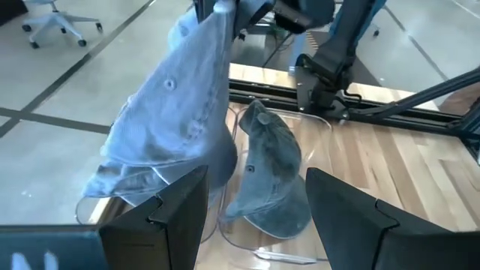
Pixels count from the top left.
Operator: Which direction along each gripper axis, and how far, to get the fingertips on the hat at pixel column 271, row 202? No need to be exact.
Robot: 1 inch right, 5 inches down and 6 inches forward
